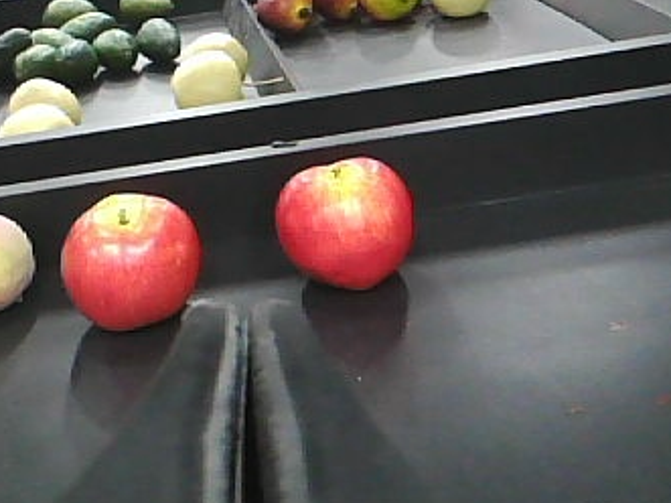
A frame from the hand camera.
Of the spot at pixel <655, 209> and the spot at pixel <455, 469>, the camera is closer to the spot at pixel <455, 469>.
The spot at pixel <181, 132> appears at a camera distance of 900 mm.
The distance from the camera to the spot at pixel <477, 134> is 818 mm.
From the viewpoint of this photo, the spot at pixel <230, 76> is 1029 mm away.
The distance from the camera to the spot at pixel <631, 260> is 735 mm.
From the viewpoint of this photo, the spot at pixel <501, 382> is 621 mm away.
